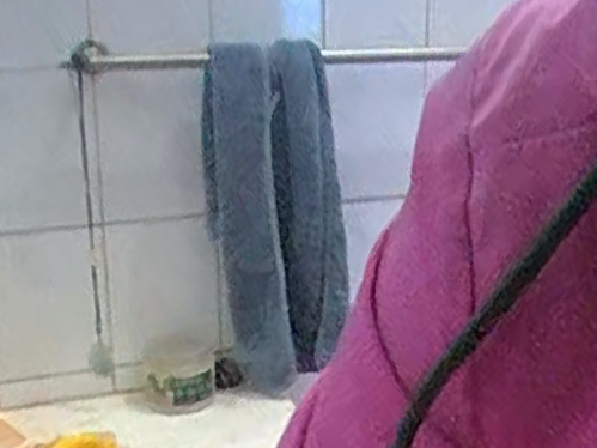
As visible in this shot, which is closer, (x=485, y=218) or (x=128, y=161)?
(x=485, y=218)

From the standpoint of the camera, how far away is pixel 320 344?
3.718 feet

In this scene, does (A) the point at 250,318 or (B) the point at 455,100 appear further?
(A) the point at 250,318

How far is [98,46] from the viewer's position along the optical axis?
0.998 m

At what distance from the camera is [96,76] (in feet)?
3.218

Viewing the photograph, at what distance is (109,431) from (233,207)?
0.321m

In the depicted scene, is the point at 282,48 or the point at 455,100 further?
the point at 282,48

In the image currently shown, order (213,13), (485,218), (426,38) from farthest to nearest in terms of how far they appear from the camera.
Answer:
(426,38), (213,13), (485,218)

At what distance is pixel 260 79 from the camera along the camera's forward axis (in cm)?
103.4

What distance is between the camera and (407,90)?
1.167 m

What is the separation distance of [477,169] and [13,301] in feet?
3.285

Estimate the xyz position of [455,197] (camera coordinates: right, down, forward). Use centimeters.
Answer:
(3.8, -0.7, 20.5)

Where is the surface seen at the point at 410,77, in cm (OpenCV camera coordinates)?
(15.6, -20.3, 117.2)

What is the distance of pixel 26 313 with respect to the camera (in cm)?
115.2

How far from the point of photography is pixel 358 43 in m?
1.085

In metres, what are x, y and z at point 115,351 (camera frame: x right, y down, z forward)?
(-0.243, 0.169, 1.121)

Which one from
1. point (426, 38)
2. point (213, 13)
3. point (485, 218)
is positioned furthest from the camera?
point (426, 38)

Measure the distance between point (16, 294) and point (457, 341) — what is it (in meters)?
0.998

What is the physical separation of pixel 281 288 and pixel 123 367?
0.244 m

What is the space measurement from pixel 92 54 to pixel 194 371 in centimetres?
41.8

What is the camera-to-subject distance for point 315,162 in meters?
1.075

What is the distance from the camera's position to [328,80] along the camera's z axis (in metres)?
1.061

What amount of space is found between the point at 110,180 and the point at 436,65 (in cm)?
47.8
